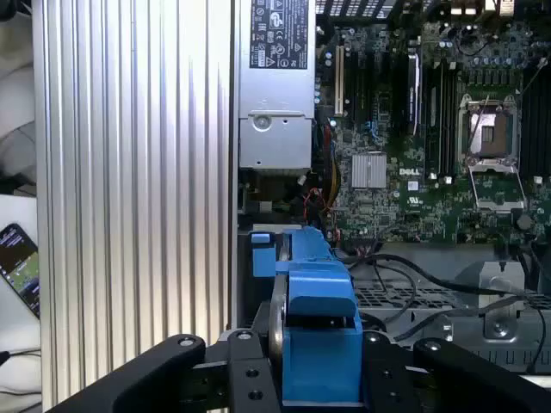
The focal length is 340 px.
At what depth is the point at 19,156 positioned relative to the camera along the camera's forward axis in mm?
575

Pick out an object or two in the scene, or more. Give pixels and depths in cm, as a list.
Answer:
- blue carrier (318, 311): 10.7 cm
- phone (22, 267): 55.7 cm

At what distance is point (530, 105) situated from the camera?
17.17 inches

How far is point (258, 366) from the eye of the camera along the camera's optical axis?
0.310ft

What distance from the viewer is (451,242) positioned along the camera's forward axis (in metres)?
0.449

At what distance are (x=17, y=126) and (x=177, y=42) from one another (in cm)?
32.5

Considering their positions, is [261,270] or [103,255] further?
[103,255]

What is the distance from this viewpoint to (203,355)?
109 mm

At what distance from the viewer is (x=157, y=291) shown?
46.6cm

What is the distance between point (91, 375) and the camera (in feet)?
1.543

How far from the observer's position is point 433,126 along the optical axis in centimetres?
42.5

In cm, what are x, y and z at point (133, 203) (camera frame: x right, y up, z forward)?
(-19.3, 1.1, 46.5)

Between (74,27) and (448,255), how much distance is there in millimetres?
597

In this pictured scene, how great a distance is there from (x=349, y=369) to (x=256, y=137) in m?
0.228

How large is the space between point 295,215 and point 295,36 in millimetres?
185

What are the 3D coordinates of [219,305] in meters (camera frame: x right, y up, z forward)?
(-0.077, -0.130, 0.469)

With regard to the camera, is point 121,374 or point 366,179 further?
point 366,179

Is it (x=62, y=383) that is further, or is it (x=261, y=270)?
(x=62, y=383)
